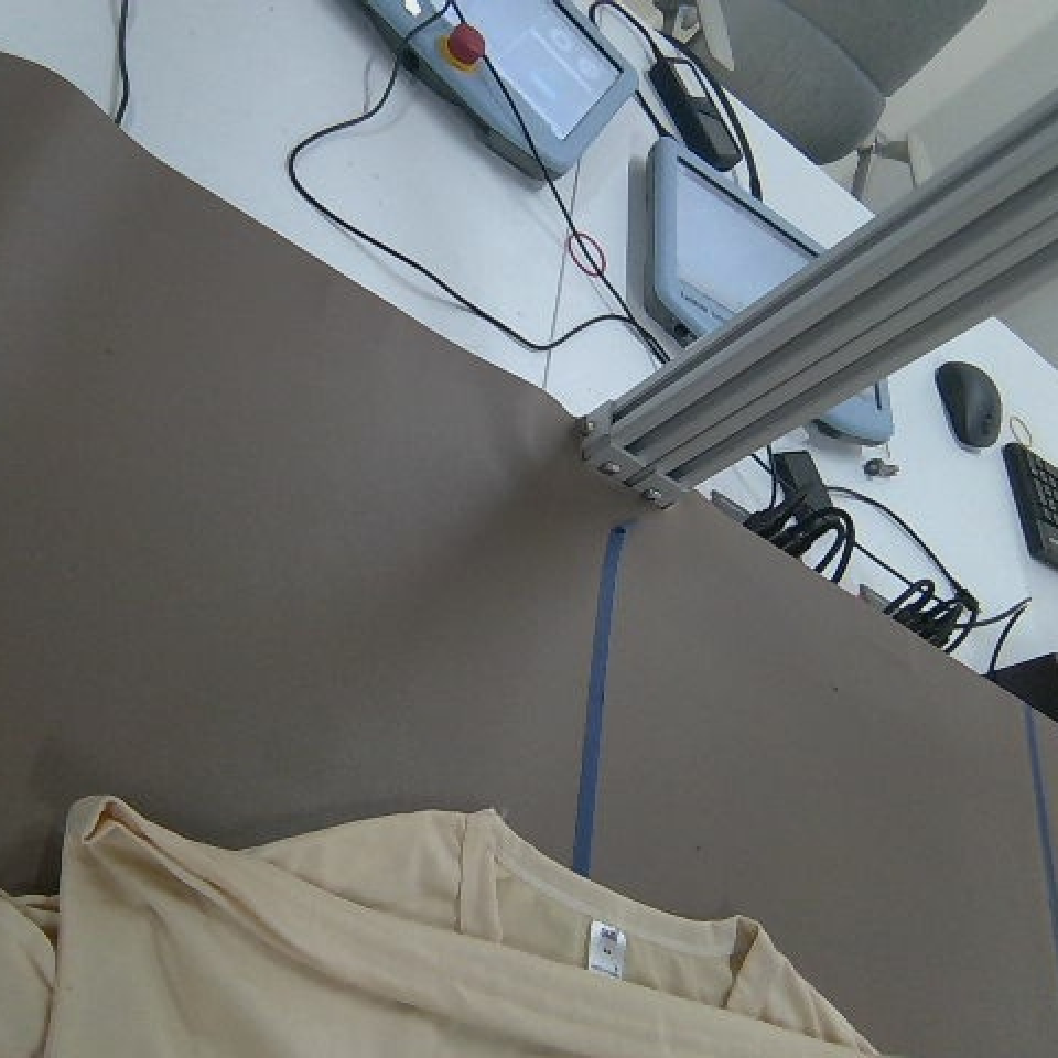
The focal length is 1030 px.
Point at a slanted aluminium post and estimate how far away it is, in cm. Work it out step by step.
Location: (873, 267)
Opposite edges: (852, 236), (931, 348)
Span in the image = √((931 − 852)² + (348 − 236)²) = 137 px
Real span ≈ 6.3 cm
Distance = focal length × real span / span in the image = 1030 × 6.3 / 137 = 47.4 cm
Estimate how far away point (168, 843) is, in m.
0.353
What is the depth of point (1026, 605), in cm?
103.3
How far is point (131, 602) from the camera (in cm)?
39.5
